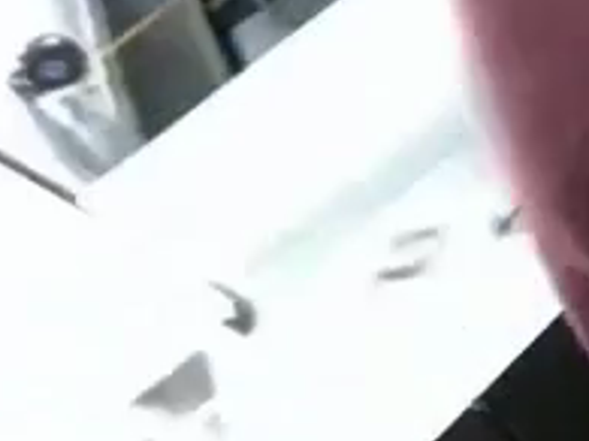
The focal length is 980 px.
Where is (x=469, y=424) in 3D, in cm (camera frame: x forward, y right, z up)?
(7.1, 1.3, -1.5)

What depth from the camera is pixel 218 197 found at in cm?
403.2

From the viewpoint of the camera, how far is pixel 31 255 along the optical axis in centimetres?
368.7

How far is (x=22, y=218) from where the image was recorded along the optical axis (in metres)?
3.656

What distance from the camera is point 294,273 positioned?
4156 mm

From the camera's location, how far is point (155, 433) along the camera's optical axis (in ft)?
13.864

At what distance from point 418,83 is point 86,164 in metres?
1.303

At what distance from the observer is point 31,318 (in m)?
3.683

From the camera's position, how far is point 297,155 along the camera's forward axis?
12.920 feet

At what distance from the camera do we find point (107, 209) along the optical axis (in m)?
4.074

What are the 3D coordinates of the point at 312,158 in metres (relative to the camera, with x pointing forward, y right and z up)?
(3.939, 0.084, 0.242)

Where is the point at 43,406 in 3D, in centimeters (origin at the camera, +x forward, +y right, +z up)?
(370.6, -80.4, -62.2)

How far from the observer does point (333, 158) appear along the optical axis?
393.2cm
